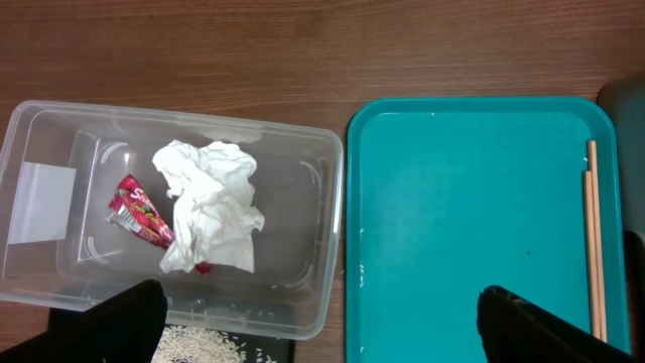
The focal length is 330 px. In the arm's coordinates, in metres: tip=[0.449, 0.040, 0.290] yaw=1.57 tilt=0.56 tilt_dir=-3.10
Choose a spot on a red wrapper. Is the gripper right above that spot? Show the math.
Red wrapper: at (135, 217)
Spot straight below the gripper: (328, 243)
Error right in the image ≈ -0.210 m
Error up in the image ≈ 0.021 m
Image right, in the arm's axes = (cos(yaw), sin(yaw)) = (cos(1.57), sin(1.57)) = (0.001, 1.000)
Image up, in the arm's axes = (-sin(yaw), cos(yaw)) = (-1.000, 0.001)
Move = error right * image right + error up * image up = -0.210 * (0.001, 1.000) + 0.021 * (-1.000, 0.001) = (-0.021, -0.210) m
Goal = tip + move = (0.449, 0.040) + (-0.021, -0.210) = (0.428, -0.170) m
Distance to move = sqrt((-0.021)^2 + (-0.210)^2) = 0.211 m
Lined up (within 0.02 m)? 0.211 >= 0.02, so no
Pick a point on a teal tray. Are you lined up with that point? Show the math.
Teal tray: at (467, 165)
Spot straight below the gripper: (328, 243)
Error right in the image ≈ 0.162 m
Error up in the image ≈ 0.085 m
Image right, in the arm's axes = (cos(yaw), sin(yaw)) = (cos(1.57), sin(1.57)) = (0.001, 1.000)
Image up, in the arm's axes = (-sin(yaw), cos(yaw)) = (-1.000, 0.001)
Move = error right * image right + error up * image up = 0.162 * (0.001, 1.000) + 0.085 * (-1.000, 0.001) = (-0.085, 0.162) m
Goal = tip + move = (0.449, 0.040) + (-0.085, 0.162) = (0.364, 0.202) m
Distance to move = sqrt((-0.085)^2 + 0.162^2) = 0.183 m
Lined up (within 0.02 m)? 0.183 >= 0.02, so no
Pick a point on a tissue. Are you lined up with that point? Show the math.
Tissue: at (207, 171)
Spot straight below the gripper: (328, 243)
Error right in the image ≈ -0.131 m
Error up in the image ≈ 0.070 m
Image right, in the arm's axes = (cos(yaw), sin(yaw)) = (cos(1.57), sin(1.57)) = (0.001, 1.000)
Image up, in the arm's axes = (-sin(yaw), cos(yaw)) = (-1.000, 0.001)
Move = error right * image right + error up * image up = -0.131 * (0.001, 1.000) + 0.070 * (-1.000, 0.001) = (-0.070, -0.131) m
Goal = tip + move = (0.449, 0.040) + (-0.070, -0.131) = (0.379, -0.091) m
Distance to move = sqrt((-0.070)^2 + (-0.131)^2) = 0.149 m
Lined up (within 0.02 m)? 0.149 >= 0.02, so no
